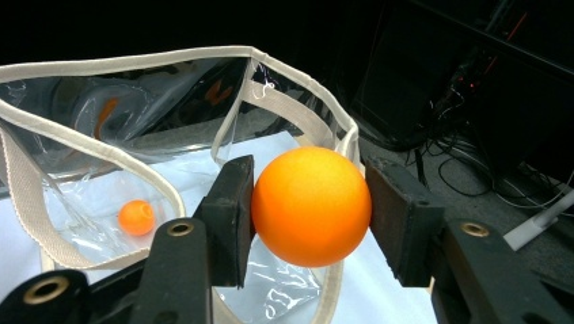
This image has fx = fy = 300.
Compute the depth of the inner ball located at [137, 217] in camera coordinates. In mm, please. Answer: 318 millimeters, roughly.
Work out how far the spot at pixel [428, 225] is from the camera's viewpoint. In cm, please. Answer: It's 7.2 centimeters away.
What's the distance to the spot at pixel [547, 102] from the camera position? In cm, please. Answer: Approximately 118.1 centimeters.
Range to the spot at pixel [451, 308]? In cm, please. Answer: Roughly 6.5 centimeters from the viewpoint.
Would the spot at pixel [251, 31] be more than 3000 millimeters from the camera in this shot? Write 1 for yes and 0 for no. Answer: 0
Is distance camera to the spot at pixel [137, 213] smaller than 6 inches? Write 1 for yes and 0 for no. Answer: 0
